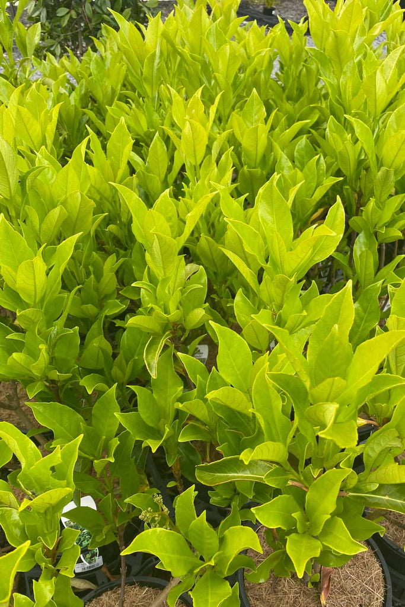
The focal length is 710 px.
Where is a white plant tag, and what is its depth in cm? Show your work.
Pixel: (83, 538)
Opposite edges: (81, 498), (89, 571)
Apparent span = √((89 − 81)² + (571 − 498)²) = 73 px
Actual span ≈ 12.0 cm
Distance = focal length × actual span ÷ apparent span = 710 × 12.0 ÷ 73 = 116.7 cm
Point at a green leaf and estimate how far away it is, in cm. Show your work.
Pixel: (329, 320)
Opposite edges: (309, 363), (350, 280)
Apparent span = √((350 − 309)² + (363 − 280)²) = 93 px
Actual span ≈ 9.7 cm
Distance = focal length × actual span ÷ apparent span = 710 × 9.7 ÷ 93 = 74.1 cm
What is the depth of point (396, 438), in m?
0.810
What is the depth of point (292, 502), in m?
0.798
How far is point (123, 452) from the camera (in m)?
1.002
